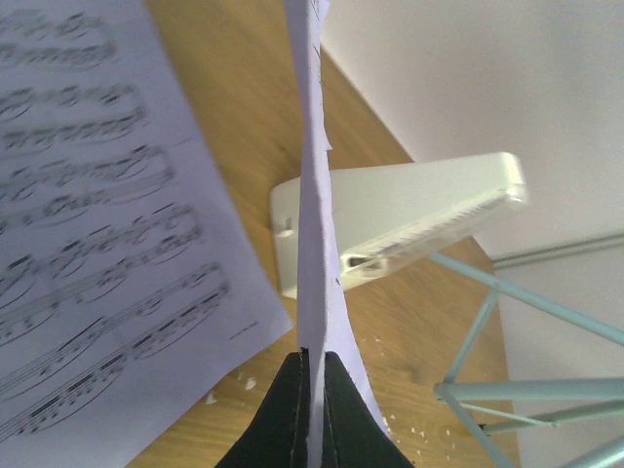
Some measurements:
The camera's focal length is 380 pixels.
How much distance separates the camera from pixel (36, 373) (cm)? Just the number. 18.7
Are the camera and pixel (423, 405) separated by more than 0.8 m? No
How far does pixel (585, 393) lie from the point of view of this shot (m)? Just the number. 0.360
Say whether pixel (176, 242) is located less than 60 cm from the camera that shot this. Yes
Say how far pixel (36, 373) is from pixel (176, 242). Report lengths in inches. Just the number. 4.4
